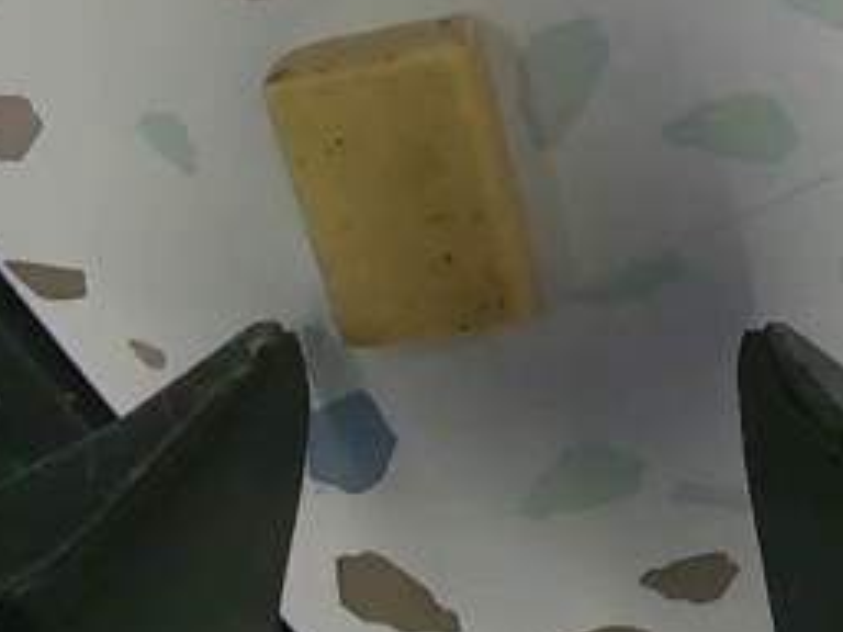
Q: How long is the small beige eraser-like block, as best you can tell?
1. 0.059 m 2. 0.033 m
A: 2
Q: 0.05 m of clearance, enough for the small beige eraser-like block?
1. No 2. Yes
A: 2
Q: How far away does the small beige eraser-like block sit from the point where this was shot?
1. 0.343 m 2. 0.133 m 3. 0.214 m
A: 2
